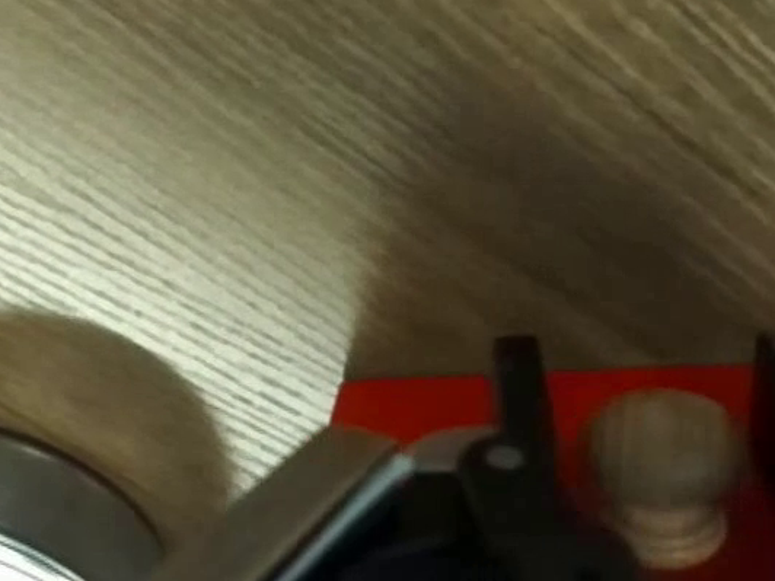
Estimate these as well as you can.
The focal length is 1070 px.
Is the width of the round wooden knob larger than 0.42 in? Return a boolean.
True
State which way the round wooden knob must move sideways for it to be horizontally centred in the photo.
Left
